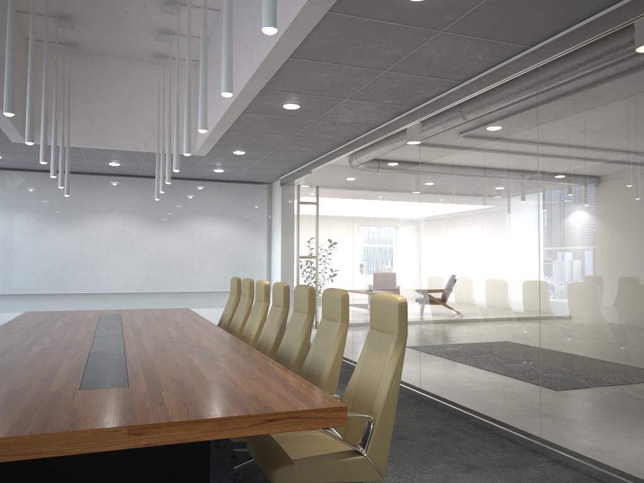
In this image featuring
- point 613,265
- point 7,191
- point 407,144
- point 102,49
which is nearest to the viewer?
point 613,265

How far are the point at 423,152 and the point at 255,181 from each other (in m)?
6.83

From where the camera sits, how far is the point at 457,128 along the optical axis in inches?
236

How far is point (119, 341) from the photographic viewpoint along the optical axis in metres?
5.03

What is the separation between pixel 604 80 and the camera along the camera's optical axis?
13.8 ft

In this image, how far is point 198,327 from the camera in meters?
6.13

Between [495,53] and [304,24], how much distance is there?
1.82m

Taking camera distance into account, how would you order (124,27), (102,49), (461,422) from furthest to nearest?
(102,49) → (124,27) → (461,422)

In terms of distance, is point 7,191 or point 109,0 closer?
point 109,0

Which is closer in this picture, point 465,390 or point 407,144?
point 465,390

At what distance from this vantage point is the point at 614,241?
13.4 ft

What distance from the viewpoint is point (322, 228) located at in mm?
9825

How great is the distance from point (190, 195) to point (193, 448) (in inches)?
402

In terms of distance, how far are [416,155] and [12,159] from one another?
7694 mm

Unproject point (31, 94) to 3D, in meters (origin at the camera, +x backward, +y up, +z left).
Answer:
(-4.80, 1.27, 2.51)

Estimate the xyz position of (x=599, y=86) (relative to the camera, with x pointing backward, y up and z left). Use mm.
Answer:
(-4235, 1177, -2108)

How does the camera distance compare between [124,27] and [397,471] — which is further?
[124,27]

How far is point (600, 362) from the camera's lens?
4178 mm

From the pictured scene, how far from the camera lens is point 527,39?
4706 millimetres

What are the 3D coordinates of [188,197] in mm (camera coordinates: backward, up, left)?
(-12431, 974, 2979)

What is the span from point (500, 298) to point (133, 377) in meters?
3.40

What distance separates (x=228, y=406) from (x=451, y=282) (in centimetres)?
379

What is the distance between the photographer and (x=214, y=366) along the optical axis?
3.83m
